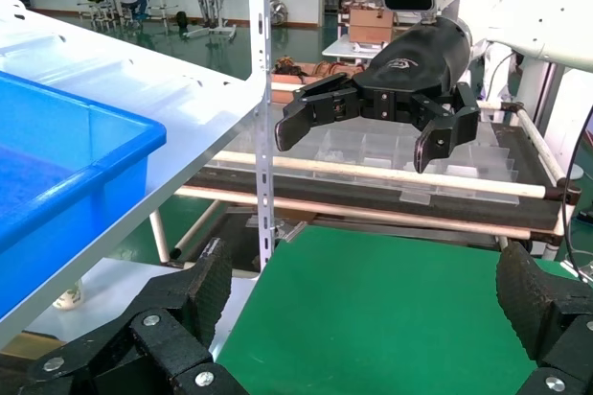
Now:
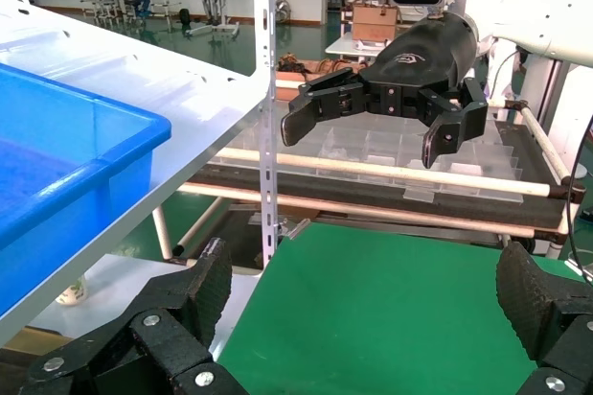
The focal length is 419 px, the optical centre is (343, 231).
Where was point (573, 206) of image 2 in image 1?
[568, 208]
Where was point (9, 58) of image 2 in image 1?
[4, 64]
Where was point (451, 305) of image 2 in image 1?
[448, 307]
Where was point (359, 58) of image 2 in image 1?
[356, 60]
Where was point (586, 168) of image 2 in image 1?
[583, 169]
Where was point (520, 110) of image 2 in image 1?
[516, 112]
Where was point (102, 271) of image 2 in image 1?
[98, 276]
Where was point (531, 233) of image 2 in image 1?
[527, 234]
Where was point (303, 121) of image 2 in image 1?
[297, 126]
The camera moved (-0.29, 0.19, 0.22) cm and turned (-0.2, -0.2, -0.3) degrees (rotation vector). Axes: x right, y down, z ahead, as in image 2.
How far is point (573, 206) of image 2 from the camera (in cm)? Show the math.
In image 1: (568, 208)
Lens distortion: small
With the camera's turn undone = (568, 208) rotated by (0.2, 0.2, 0.3) degrees = (570, 208)
Disparity in x = 570 - 573 = -3 px, too small to triangulate
Depth: about 84.3 cm
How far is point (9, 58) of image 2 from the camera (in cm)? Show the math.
In image 1: (4, 64)
Lens distortion: small
With the camera's turn undone = (4, 64) rotated by (0.2, 0.2, 0.3) degrees = (7, 61)
Disparity in y = 61 - 58 = 3 px, too small to triangulate
Depth: about 48.8 cm
